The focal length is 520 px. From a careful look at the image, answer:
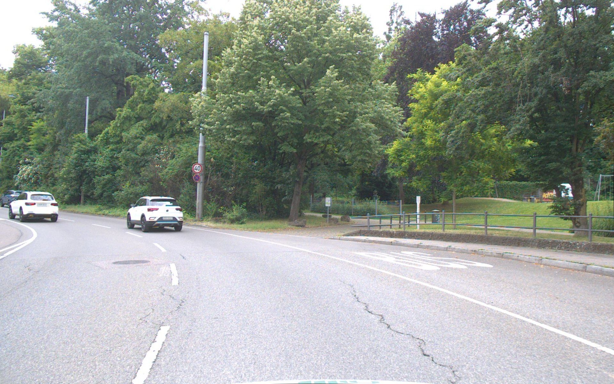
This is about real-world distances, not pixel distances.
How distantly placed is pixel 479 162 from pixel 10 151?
55.2m

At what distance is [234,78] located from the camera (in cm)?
2657

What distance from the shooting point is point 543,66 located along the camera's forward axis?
16613 millimetres

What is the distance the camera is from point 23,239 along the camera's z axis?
19.4 metres

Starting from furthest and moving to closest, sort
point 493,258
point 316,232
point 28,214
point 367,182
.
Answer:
1. point 367,182
2. point 28,214
3. point 316,232
4. point 493,258

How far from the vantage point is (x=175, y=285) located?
9102 mm

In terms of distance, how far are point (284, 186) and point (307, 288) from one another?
22783 millimetres

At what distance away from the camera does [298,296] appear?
311 inches

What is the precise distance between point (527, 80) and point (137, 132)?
30.6 metres

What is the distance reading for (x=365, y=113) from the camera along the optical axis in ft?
95.8

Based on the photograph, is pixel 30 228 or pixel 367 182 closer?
pixel 30 228

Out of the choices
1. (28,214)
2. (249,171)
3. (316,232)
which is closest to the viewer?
(316,232)

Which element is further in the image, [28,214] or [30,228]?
[28,214]

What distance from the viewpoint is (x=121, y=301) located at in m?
7.74

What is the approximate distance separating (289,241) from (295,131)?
988 cm

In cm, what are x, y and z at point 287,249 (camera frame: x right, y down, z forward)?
(-75, 177, 1597)

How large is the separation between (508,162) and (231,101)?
13963 millimetres

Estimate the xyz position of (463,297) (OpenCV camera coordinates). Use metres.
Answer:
(2.28, 1.55, 7.76)

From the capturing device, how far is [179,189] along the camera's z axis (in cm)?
3273

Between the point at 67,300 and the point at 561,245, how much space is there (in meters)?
12.3

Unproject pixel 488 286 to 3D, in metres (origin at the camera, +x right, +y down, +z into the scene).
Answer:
(2.98, 1.58, 8.74)

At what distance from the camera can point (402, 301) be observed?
7.53 meters
